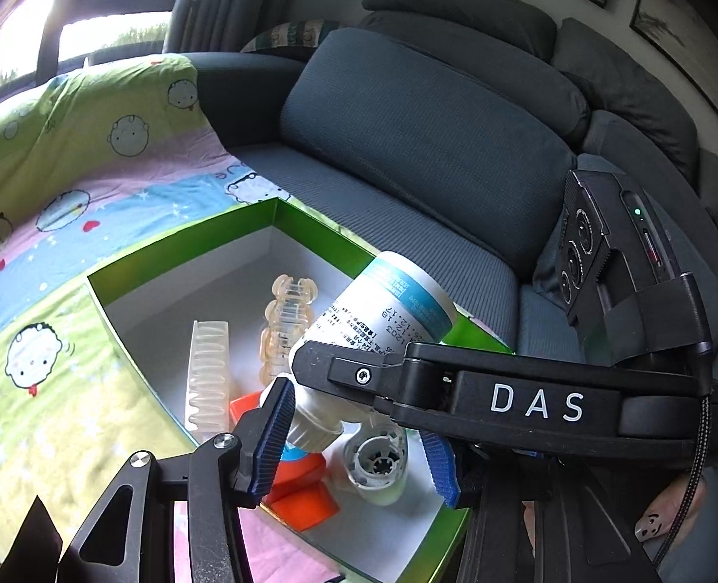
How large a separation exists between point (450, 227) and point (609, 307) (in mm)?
534

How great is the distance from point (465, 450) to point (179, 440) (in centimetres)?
18.5

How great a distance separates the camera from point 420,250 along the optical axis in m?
0.467

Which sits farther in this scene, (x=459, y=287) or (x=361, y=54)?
(x=361, y=54)

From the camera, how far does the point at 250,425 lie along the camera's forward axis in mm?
81

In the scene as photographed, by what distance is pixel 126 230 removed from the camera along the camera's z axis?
27.8 centimetres

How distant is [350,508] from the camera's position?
16.1cm

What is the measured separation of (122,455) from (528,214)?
697 millimetres

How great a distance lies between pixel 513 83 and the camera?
20.72 inches

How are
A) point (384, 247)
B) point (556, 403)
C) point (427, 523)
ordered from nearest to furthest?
point (556, 403), point (427, 523), point (384, 247)

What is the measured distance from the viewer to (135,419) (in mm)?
156

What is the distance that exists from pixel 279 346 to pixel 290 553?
13.6 centimetres

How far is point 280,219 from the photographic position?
0.968 ft

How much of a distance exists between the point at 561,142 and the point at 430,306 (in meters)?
0.685

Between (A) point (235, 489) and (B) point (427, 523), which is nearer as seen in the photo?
(A) point (235, 489)

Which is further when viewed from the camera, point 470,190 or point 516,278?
point 516,278

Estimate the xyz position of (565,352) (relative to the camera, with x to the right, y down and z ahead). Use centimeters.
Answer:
(36.9, 10.4, 43.5)

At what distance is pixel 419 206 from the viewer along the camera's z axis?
584mm

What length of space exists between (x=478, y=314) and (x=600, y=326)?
327 millimetres

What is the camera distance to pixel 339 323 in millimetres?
117

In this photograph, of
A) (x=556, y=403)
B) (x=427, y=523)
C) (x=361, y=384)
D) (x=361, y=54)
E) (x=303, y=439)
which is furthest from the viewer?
(x=361, y=54)

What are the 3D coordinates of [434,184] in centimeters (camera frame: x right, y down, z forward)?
(14.9, -21.2, 55.4)

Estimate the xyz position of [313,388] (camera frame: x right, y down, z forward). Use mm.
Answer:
(-16, 34, 102)
